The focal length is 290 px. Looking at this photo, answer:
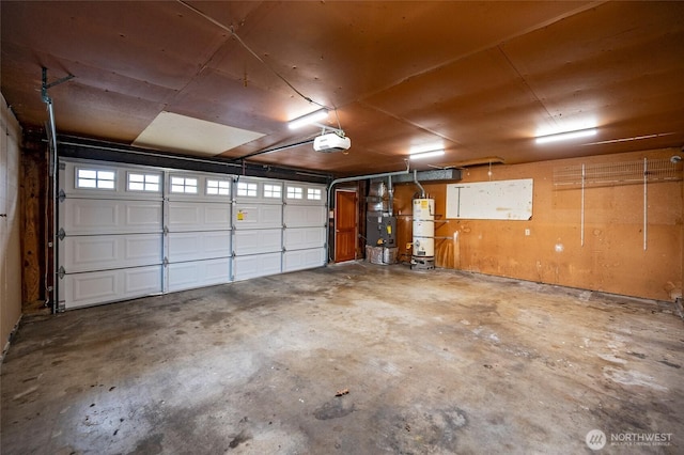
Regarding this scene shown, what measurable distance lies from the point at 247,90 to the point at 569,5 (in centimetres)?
220

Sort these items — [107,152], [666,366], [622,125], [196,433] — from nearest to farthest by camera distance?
1. [196,433]
2. [666,366]
3. [622,125]
4. [107,152]

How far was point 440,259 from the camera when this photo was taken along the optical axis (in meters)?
7.23

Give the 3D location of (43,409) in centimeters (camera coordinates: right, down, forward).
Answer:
(-208, 127, 202)

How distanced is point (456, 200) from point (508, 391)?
5221 millimetres

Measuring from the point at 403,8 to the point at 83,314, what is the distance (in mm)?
5008

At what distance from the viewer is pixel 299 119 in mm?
3211

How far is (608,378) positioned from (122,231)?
610 cm

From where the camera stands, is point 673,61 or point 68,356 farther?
point 68,356

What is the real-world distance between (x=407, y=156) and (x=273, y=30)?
403cm

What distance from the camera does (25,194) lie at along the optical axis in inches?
149

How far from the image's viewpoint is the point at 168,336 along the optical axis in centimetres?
322

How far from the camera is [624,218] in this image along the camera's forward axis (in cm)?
485

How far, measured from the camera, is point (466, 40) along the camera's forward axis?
1.76m

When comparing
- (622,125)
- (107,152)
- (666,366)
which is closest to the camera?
(666,366)

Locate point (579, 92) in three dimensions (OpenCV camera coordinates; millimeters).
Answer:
(2032, -1155, 2484)

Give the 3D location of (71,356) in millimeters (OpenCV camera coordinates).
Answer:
(-2582, 1227, 2771)

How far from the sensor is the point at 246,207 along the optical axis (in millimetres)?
5980

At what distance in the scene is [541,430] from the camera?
6.12ft

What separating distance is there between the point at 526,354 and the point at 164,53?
13.0 ft

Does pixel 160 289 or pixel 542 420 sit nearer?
pixel 542 420

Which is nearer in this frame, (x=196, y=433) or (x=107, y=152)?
(x=196, y=433)

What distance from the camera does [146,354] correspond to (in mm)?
2826
